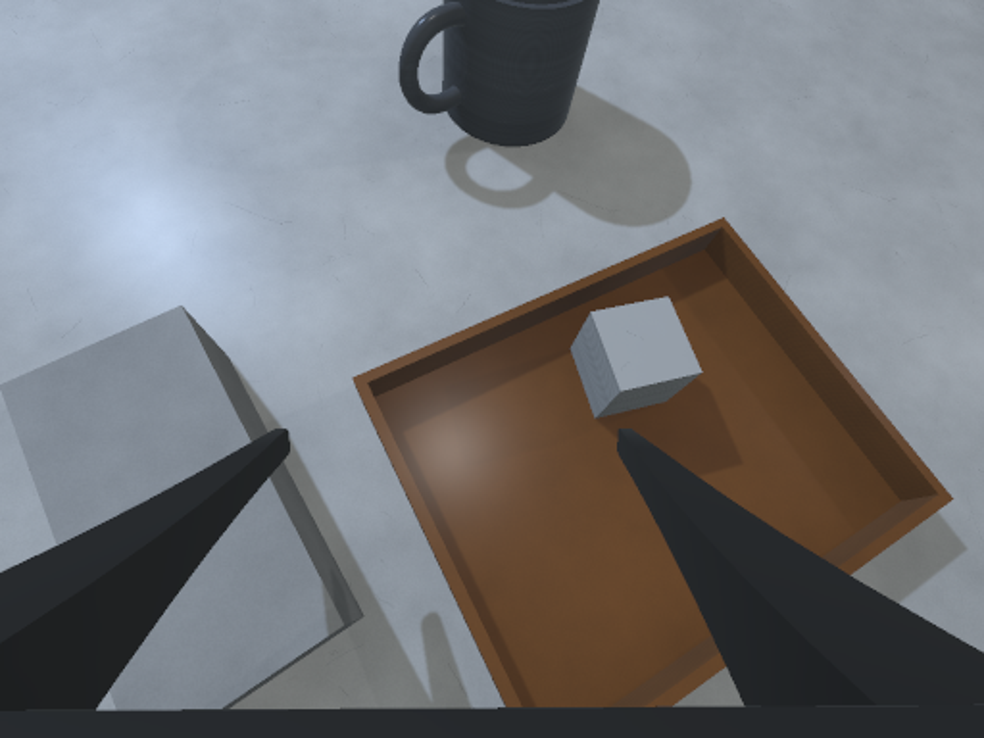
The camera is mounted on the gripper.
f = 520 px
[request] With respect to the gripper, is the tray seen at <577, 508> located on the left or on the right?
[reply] right
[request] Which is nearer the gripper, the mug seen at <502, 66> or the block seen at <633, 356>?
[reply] block
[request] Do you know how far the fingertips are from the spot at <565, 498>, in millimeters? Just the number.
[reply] 85
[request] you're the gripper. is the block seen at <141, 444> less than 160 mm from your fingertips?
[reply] yes
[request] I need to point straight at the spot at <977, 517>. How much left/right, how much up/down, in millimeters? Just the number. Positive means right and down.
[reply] (+248, +68)
